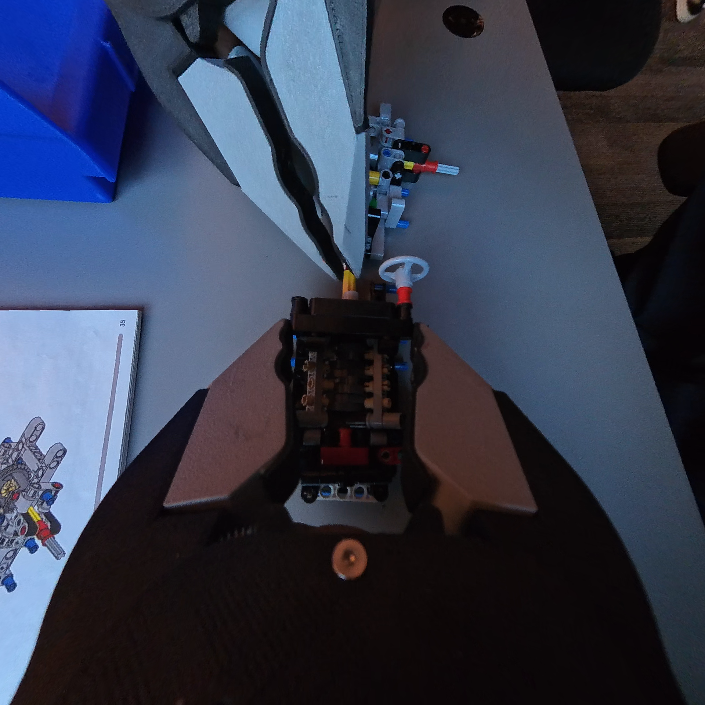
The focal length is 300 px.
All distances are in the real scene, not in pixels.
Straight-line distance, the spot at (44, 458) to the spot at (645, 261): 40.9 cm.
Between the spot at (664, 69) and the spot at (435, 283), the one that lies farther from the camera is the spot at (664, 69).
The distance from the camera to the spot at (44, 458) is 14.5 cm.
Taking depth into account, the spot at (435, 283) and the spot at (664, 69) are 207.8 cm apart.
